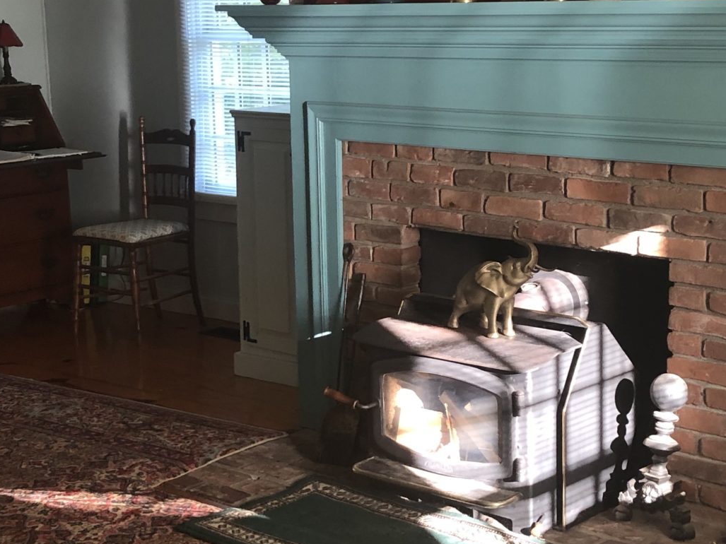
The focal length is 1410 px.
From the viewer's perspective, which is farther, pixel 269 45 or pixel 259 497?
pixel 269 45

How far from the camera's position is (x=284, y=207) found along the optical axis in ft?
17.4

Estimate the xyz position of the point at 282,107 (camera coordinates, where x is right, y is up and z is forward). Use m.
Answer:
(-0.35, 0.71, 6.08)

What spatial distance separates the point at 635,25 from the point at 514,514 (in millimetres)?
1355

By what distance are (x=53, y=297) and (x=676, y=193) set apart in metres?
3.66

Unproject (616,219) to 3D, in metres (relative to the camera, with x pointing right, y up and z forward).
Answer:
(0.71, 0.15, 3.93)

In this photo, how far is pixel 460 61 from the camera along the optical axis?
13.6ft

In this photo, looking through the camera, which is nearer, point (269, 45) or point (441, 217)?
point (441, 217)

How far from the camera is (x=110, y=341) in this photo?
6140mm

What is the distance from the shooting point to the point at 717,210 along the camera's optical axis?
3.71 meters

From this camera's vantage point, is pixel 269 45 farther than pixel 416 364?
Yes

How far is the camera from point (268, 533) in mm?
3876

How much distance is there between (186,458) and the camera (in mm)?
4542

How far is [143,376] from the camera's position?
5554 mm

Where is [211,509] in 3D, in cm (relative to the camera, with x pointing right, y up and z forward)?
(-44, -69, 409)

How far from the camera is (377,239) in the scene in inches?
180

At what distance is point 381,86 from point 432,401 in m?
1.02

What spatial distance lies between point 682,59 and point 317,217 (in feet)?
4.84

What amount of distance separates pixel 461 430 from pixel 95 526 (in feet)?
3.50

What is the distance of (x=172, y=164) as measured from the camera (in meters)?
6.50

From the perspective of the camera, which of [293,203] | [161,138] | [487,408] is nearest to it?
[487,408]

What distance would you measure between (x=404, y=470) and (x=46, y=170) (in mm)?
3064

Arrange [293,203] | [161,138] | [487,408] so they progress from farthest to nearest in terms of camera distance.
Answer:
[161,138] > [293,203] > [487,408]
